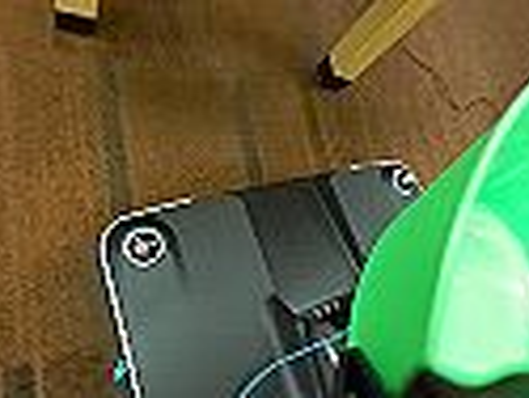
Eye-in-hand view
Q1. Depth of the surface at (395,23) minus depth of the surface at (298,374) (inches)? Leave out the unit.
A1. 16.3

Q2. Could you tell me how far apart the surface at (395,23) and the surface at (357,234) really are (inches)? Leave out the unit.
A2. 22.9

Q3. For this image, determine the depth of the surface at (259,103). Report lengths in inches. Leave out the unit.
A3. 42.2

Q4. How do the surface at (217,336) and the surface at (446,243) compare, which is closer to the camera?
A4. surface at (446,243)

Q5. depth from camera for the surface at (357,234)
Report lengths in inches. Leave out the unit.
A5. 26.9

Q6. Let me know the depth of the surface at (14,103). Report lengths in inches. Leave out the unit.
A6. 32.6

Q7. What is the true 3D distance from the surface at (446,243) to the surface at (298,374) (inches)? Leave out the unit.
A7. 18.4

